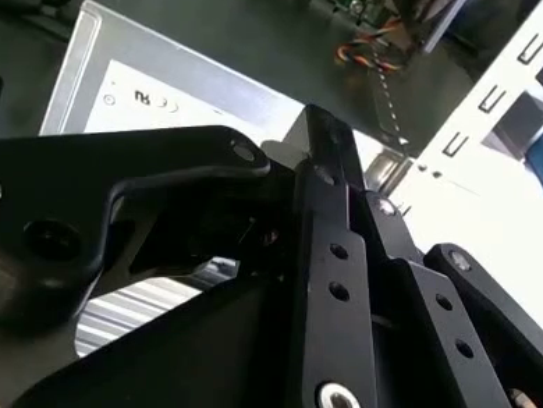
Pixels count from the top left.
Question: Relative to the camera, is pixel [241, 177] nearer than pixel [453, 238]? Answer in JSON.
Answer: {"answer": true}

Question: Tell me the distance from the camera to pixel [227, 226]. Give it in centimetres. Answer in JSON.
Answer: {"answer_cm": 11.0}

Question: By how much does the camera's distance to pixel [256, 14] exceed its distance to pixel [403, 405], in centimetres? Answer in JSON.
Answer: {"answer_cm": 19.5}

Question: From this vantage point, how far off is pixel [229, 403], in centimetres? Answer in JSON.
Answer: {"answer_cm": 6.8}

